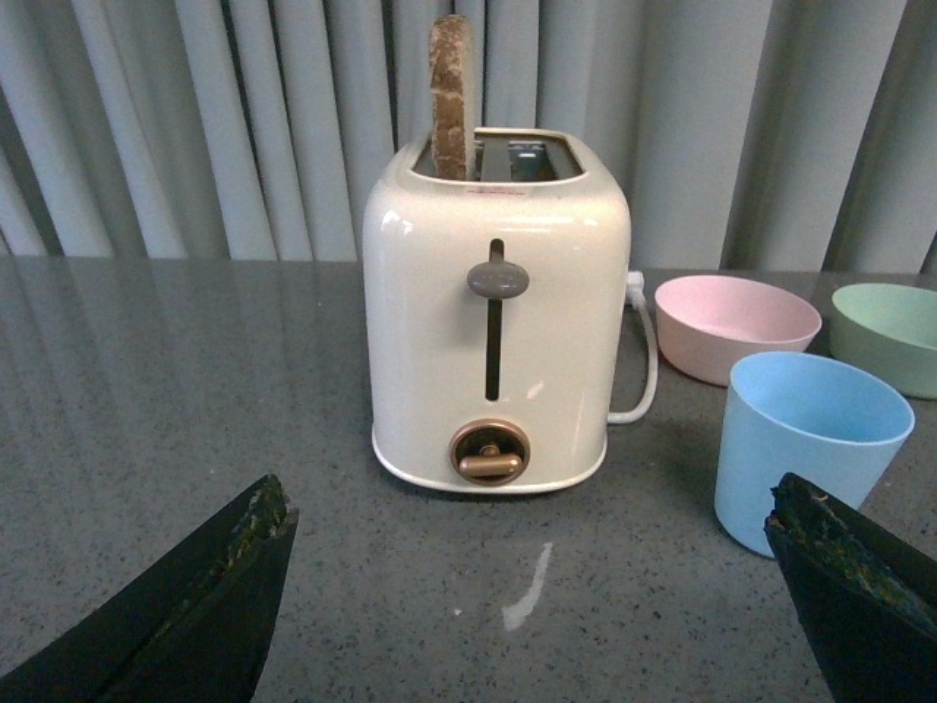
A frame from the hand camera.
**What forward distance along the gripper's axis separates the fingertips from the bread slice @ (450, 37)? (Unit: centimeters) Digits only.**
26.0

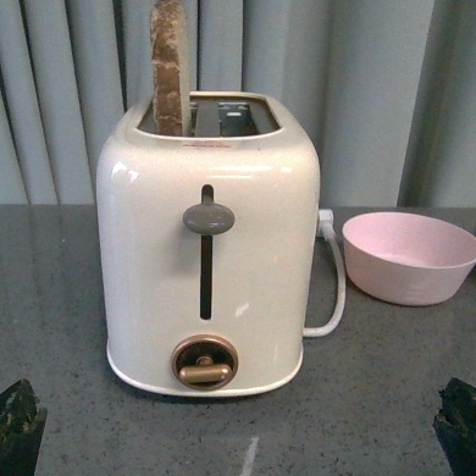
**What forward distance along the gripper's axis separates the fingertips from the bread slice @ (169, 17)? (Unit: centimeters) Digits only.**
26.4

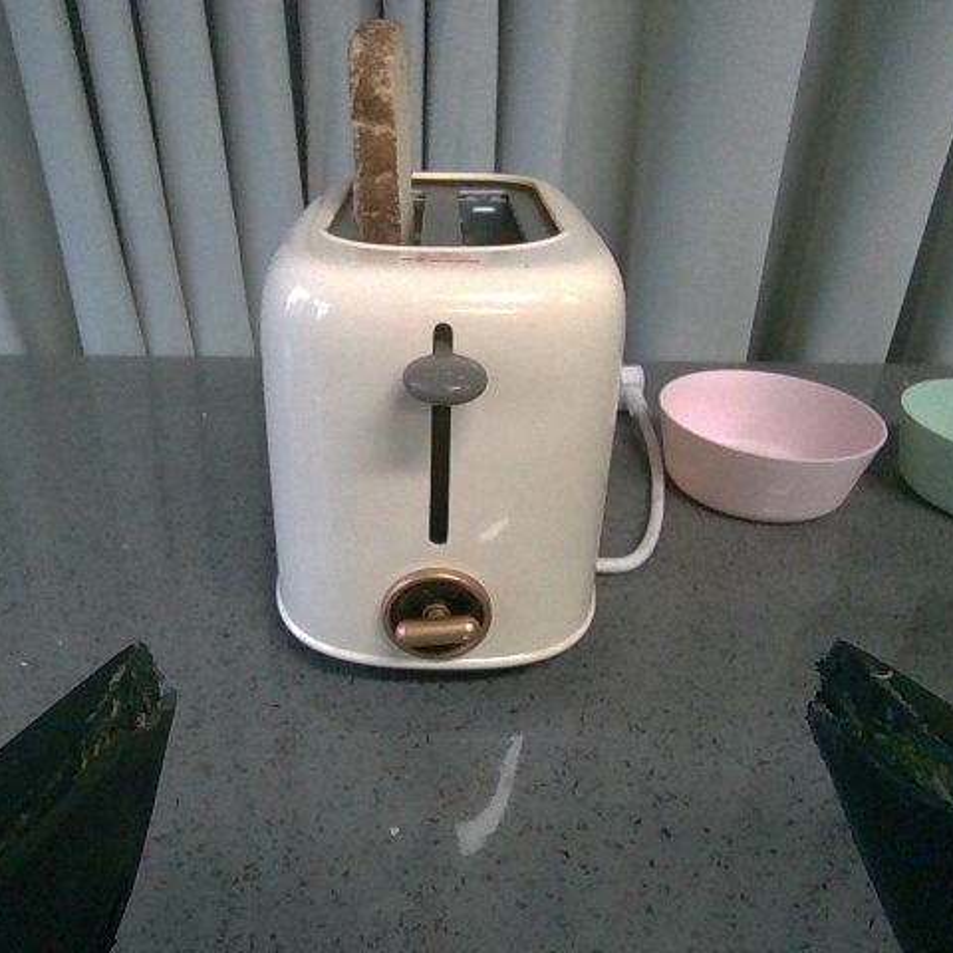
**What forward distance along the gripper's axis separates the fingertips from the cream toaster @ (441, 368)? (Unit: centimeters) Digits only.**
13.7

